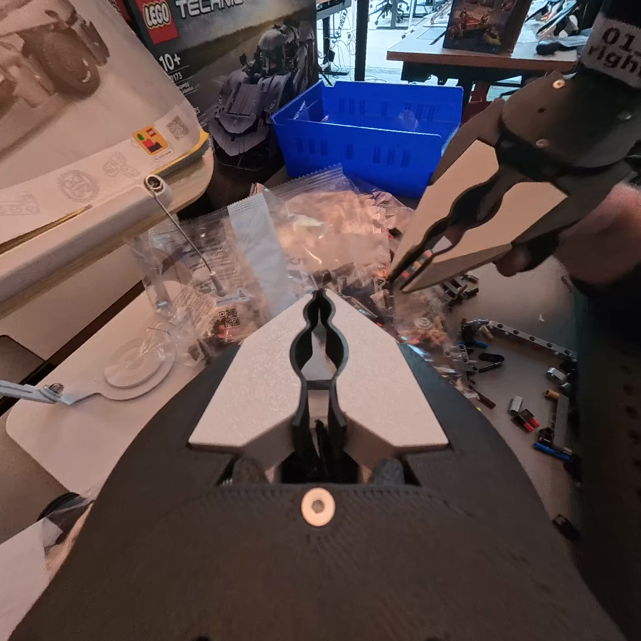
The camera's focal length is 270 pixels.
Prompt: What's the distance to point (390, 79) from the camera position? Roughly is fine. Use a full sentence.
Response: The camera is separated from point (390, 79) by 308 cm.

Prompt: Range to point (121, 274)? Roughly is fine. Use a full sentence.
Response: Point (121, 274) sits 40 cm from the camera.

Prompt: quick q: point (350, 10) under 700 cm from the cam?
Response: yes

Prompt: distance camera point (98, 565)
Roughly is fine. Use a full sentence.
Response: The camera sees point (98, 565) at a depth of 5 cm.

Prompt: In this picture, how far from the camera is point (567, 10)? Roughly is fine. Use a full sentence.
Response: From where the picture was taken, point (567, 10) is about 117 cm away.

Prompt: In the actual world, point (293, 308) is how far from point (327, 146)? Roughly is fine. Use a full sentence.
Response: Point (293, 308) and point (327, 146) sit about 44 cm from each other.

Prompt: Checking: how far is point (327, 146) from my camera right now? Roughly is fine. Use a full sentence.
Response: From the viewpoint of this photo, point (327, 146) is 45 cm away.

